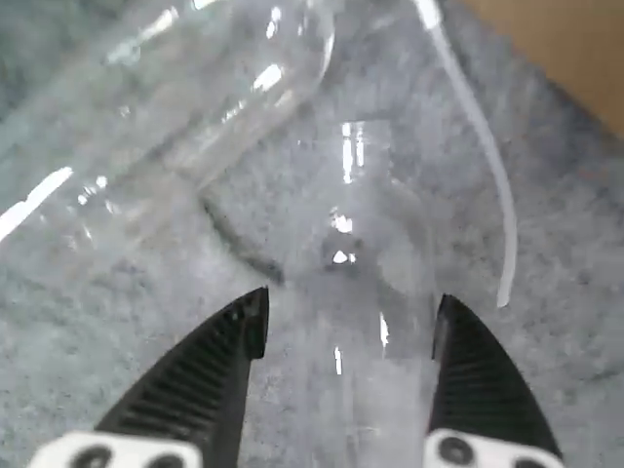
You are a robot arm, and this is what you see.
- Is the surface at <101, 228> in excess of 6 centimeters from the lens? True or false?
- true
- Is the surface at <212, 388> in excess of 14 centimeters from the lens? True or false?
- false
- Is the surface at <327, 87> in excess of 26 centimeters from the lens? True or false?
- false
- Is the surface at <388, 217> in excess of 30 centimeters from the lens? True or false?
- false
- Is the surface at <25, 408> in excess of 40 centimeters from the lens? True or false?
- false
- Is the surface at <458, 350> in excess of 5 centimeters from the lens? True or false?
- true
